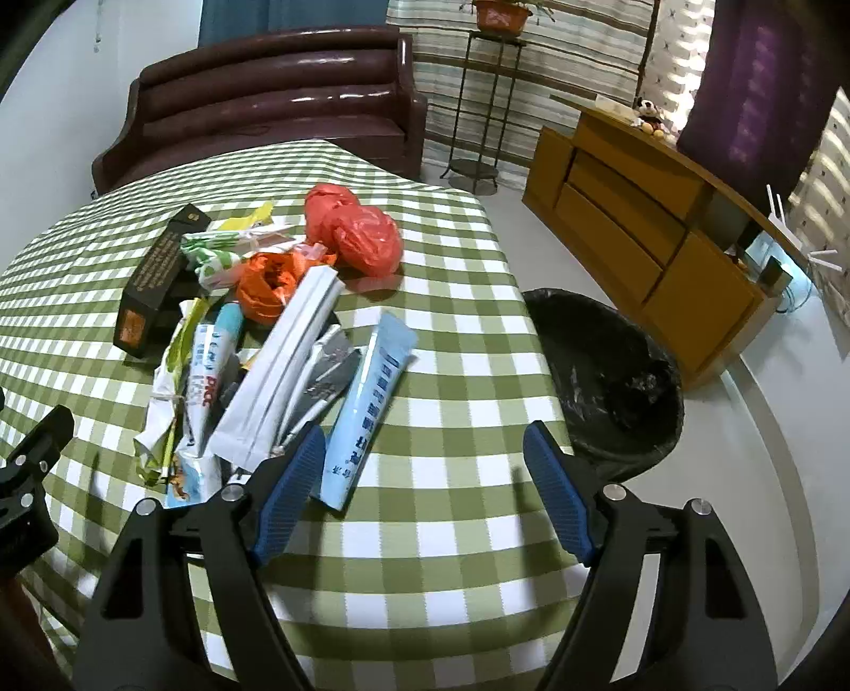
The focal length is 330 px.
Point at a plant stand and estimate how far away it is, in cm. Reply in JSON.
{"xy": [486, 131], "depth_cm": 152.3}
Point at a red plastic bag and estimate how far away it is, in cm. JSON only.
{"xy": [356, 229], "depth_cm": 17.4}
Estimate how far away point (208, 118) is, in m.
1.24
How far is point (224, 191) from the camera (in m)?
0.30
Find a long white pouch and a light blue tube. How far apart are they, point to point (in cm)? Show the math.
Long white pouch: pixel (277, 372), depth ≈ 11.5 cm
Light blue tube: pixel (367, 399), depth ≈ 12.4 cm
Offset in the image plane ≈ 3.5 cm
Depth offset = 12.4 − 11.5 = 0.9 cm
Straight-line distance = √(offset in the image plane² + depth offset²) = √(3.5² + 0.9²) = 3.6 cm
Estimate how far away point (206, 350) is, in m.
0.11
